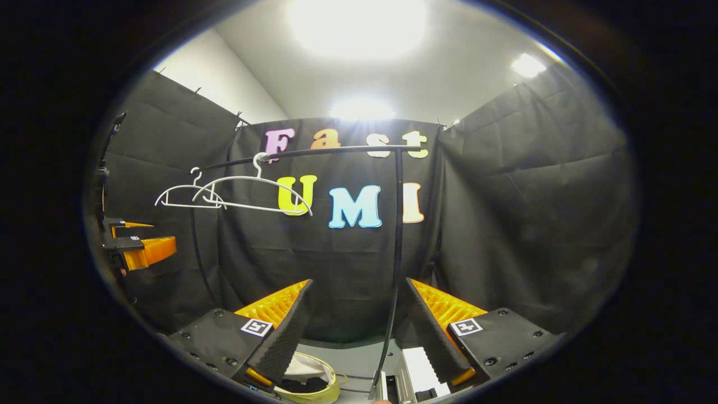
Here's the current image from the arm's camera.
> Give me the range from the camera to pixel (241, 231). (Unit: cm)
About 104.7 centimeters
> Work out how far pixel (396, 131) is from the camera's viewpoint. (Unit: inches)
About 52.6 inches
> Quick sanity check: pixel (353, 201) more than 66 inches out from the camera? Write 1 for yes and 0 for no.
0
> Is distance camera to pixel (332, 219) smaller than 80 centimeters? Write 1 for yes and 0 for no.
0
